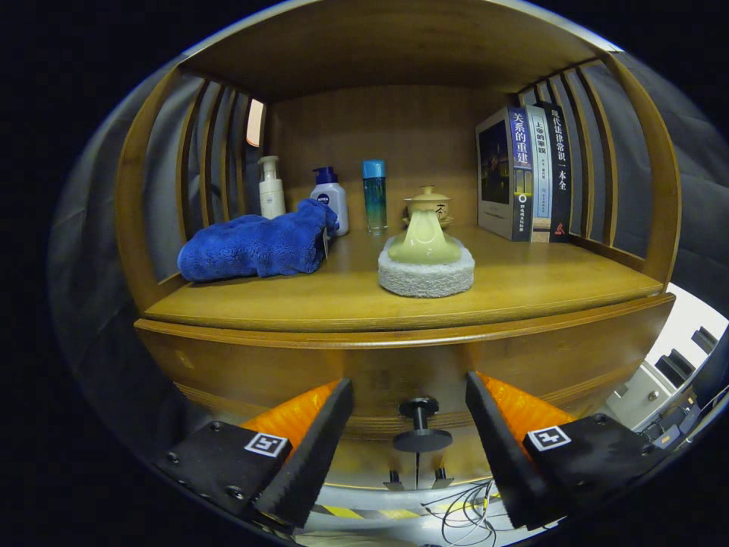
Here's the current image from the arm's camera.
**Question:** how far away is pixel column 311, row 235 from the camera in this shot
(in centimeters)
**Answer:** 23.5 cm.

**Question:** Estimate the extra distance from the camera to pixel column 372, row 171 compared with the folded blue towel at pixel column 256, row 247. (in centimeters)
**Answer:** 14.3 cm.

**Question:** 20 cm — is pixel column 445, row 181 closer than that to the camera? Write 1 for yes and 0 for no.
**Answer:** 0

**Question:** I'm wondering how far pixel column 372, row 171 is from pixel column 557, row 362. (in centimeters)
**Answer:** 37.3 cm.

**Question:** I'd like the distance from the camera to pixel column 200, row 277. (in centimeters)
**Answer:** 22.9 cm.

**Question:** Range to pixel column 285, row 422, in centimeters?
**Answer:** 9.1 cm.

**Question:** is pixel column 272, row 164 more distant from the lens than pixel column 557, row 362
Write 1 for yes and 0 for no.
**Answer:** 1

